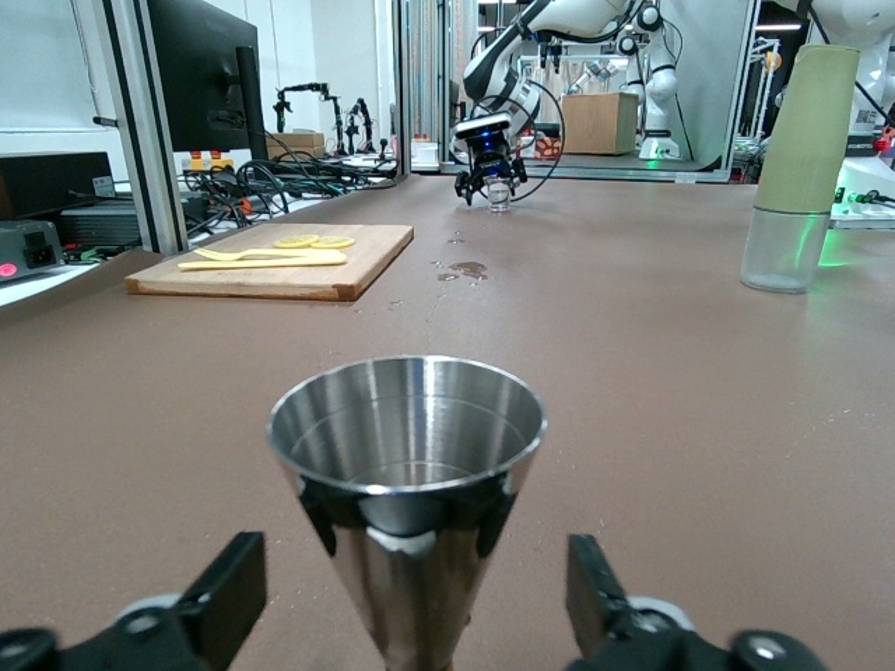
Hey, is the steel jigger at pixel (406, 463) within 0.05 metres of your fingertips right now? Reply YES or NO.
NO.

